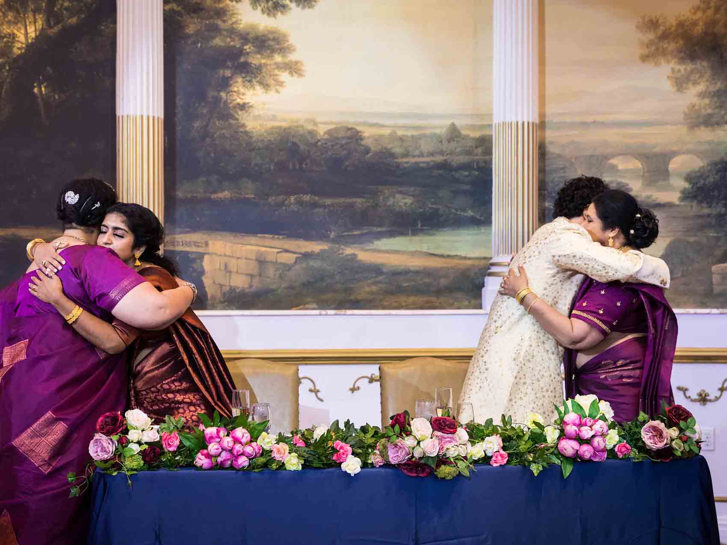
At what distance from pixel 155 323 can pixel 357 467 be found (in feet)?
2.67

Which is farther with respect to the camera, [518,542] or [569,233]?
[569,233]

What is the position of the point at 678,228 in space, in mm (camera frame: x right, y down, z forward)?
(1887, -262, 4801)

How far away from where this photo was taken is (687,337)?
14.7 ft

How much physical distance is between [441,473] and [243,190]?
2865mm

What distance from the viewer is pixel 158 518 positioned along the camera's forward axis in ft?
6.85

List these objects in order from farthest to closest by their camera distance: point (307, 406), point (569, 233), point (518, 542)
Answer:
point (307, 406)
point (569, 233)
point (518, 542)

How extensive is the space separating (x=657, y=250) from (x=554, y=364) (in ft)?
7.32

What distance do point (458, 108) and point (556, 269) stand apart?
2.15 metres

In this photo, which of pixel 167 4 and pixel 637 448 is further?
pixel 167 4

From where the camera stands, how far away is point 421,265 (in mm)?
4748

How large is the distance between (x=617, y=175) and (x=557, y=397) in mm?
2344

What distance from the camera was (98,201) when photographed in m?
2.71

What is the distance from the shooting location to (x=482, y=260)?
4791 millimetres

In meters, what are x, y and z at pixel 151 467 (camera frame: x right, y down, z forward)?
(-0.58, 0.53, 2.14)

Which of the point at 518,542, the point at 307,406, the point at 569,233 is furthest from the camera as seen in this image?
the point at 307,406

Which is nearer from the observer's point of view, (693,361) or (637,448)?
(637,448)

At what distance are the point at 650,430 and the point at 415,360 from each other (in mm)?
1455

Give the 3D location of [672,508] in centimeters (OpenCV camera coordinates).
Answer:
(87, 67, 226)

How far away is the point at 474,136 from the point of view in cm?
482

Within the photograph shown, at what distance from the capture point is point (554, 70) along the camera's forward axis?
191 inches

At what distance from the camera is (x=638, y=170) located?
15.8 feet

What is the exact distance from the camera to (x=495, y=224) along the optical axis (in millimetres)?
4609
